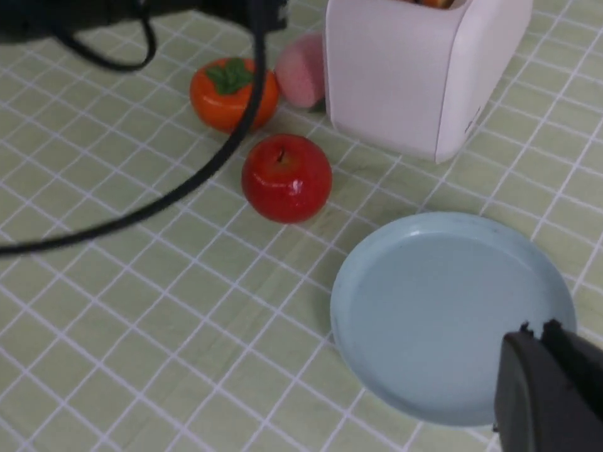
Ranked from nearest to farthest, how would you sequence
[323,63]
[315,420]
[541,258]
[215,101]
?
[315,420]
[541,258]
[323,63]
[215,101]

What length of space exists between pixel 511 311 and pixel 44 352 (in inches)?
15.51

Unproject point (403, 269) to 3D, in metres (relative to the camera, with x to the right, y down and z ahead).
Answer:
(0.088, 0.038, 0.490)

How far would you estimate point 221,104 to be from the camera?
1.871 feet

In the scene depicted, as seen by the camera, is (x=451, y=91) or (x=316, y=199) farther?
(x=316, y=199)

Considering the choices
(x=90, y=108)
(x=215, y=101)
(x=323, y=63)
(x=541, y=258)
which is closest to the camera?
(x=541, y=258)

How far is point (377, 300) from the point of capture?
47.7 centimetres

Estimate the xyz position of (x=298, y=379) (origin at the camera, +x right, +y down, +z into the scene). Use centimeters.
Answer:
(-0.2, 12.2, 44.9)

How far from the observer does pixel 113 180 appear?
1.976 feet

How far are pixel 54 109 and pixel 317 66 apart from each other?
331mm

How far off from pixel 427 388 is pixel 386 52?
263mm

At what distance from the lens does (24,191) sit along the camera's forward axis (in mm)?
612

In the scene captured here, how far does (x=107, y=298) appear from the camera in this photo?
51.8 cm

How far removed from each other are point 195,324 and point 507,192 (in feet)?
1.003

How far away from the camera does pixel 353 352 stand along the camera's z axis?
45.3 centimetres

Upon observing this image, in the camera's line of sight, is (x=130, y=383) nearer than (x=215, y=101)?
Yes

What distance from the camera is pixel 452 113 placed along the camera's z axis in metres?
0.469

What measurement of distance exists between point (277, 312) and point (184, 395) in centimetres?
9.9

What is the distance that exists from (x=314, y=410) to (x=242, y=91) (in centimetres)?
31.5

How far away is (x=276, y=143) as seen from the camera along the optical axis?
49.8cm

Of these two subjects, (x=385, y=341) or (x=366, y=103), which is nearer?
(x=385, y=341)

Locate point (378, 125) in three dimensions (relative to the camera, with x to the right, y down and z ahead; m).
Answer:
(0.070, -0.091, 0.520)

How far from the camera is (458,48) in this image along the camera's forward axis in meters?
0.421
